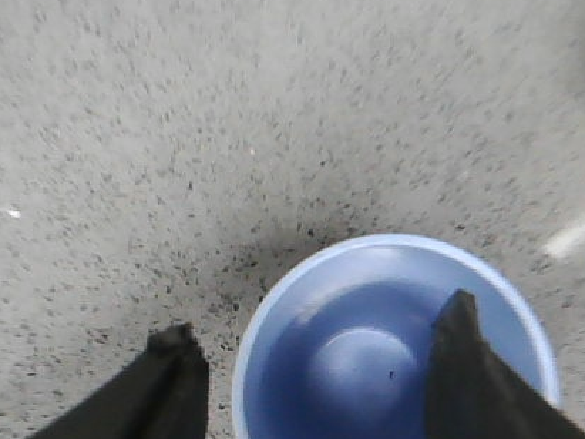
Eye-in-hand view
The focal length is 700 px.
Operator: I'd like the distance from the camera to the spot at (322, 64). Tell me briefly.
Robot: It's about 30.3 cm away.
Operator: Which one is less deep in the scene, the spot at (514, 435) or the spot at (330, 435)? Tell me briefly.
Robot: The spot at (514, 435), it seems.
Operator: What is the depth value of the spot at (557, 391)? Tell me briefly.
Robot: 16.7 cm from the camera.
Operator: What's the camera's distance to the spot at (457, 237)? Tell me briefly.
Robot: Roughly 28.3 cm from the viewpoint.
